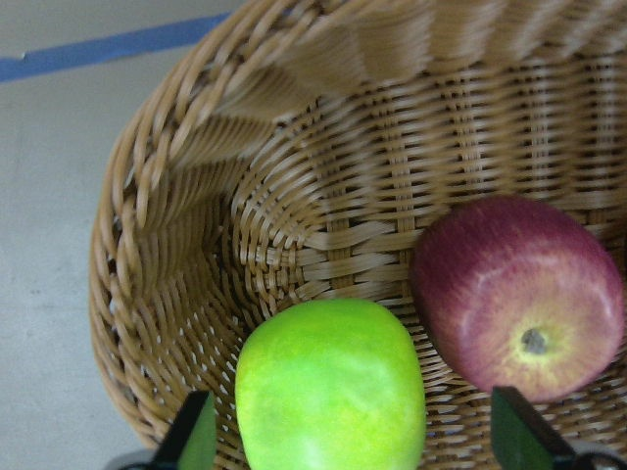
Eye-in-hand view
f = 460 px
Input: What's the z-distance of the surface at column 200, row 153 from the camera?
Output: 6.2 inches
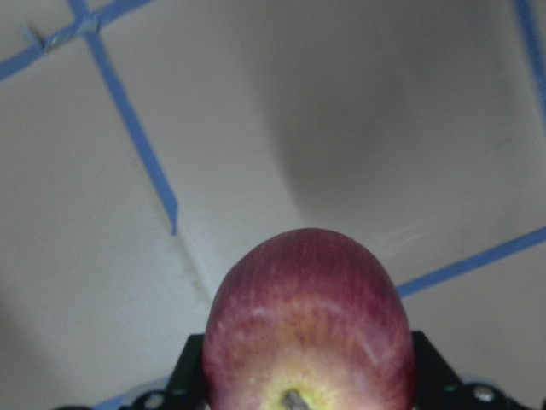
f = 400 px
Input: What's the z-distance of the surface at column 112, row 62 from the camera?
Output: 9.6 inches
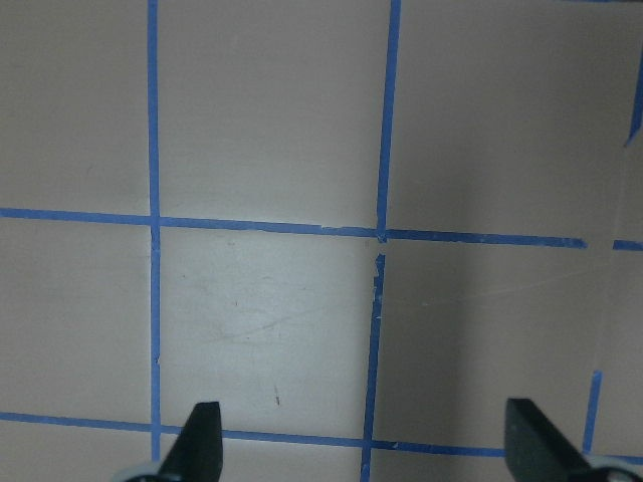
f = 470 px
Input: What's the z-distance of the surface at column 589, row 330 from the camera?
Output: 19.3 inches
